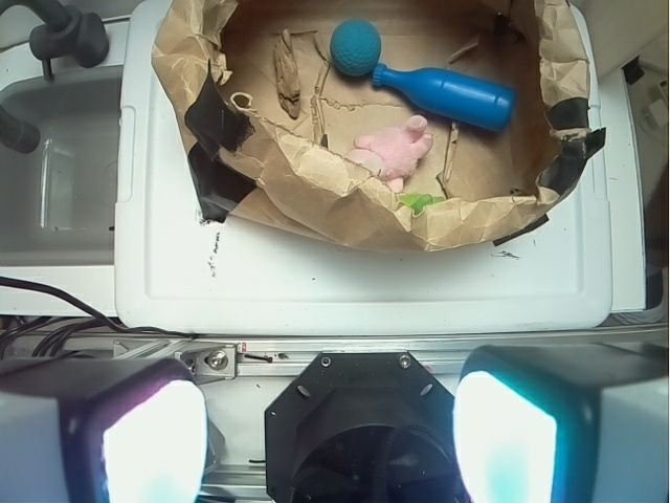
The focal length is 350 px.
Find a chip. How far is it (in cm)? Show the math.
Position in the image: (288, 70)
Edge pixels: (281, 36), (292, 116)
Span in the image = √((292 - 281)² + (116 - 36)²) = 81 px
Actual span ≈ 6.0 cm
Distance = focal length · actual span / span in the image = 350 · 6.0 / 81 = 25.9 cm
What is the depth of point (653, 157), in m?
0.27
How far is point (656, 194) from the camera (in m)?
0.27
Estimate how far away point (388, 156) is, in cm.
25.0
